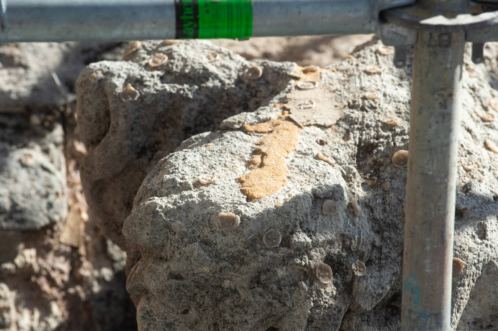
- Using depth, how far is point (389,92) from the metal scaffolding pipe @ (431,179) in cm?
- 23.3 cm
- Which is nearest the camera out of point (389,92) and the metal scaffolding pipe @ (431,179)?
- the metal scaffolding pipe @ (431,179)
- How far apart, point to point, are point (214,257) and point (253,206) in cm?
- 6.8 cm
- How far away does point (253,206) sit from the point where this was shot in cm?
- 85.2 cm
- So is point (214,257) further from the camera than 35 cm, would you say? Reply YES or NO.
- YES
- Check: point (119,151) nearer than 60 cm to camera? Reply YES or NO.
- NO
